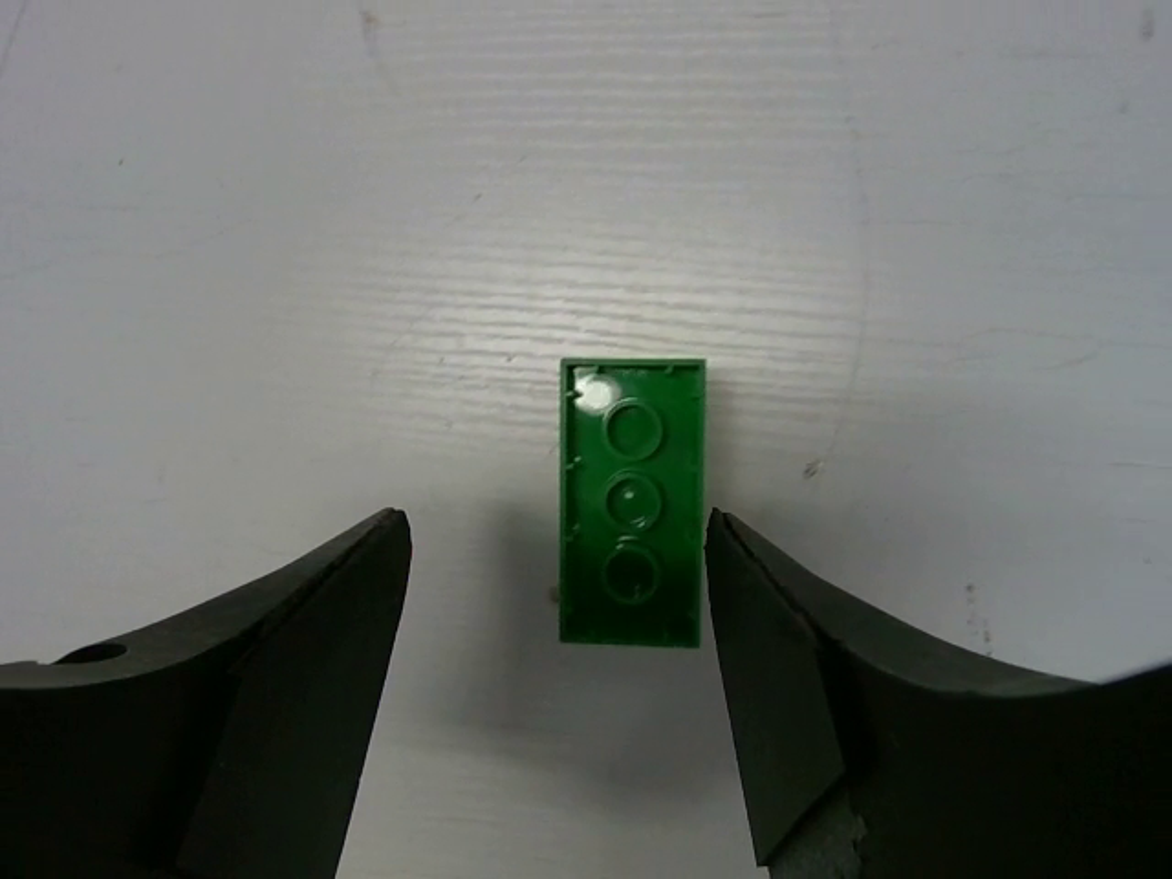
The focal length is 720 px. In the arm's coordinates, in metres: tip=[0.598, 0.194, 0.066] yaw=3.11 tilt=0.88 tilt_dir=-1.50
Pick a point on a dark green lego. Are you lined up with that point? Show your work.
Dark green lego: at (632, 412)
Going straight down, the gripper lands at: (564, 524)
Offset right in the picture ≈ 0.015 m
Offset up in the picture ≈ 0.024 m
Picture right, in the arm's axes = (cos(yaw), sin(yaw)) = (cos(3.11), sin(3.11)) = (-1.000, 0.032)
Picture up, in the arm's axes = (-sin(yaw), cos(yaw)) = (-0.032, -1.000)
Move = offset right × picture right + offset up × picture up = 0.015 × (-1.000, 0.032) + 0.024 × (-0.032, -1.000) = (-0.016, -0.024) m
New position = tip + move = (0.598, 0.194) + (-0.016, -0.024) = (0.582, 0.170) m
Length of the move = √((-0.016)² + (-0.024)²) = 0.029 m
Lined up (within 0.02 m)? 0.029 ≥ 0.02, so no
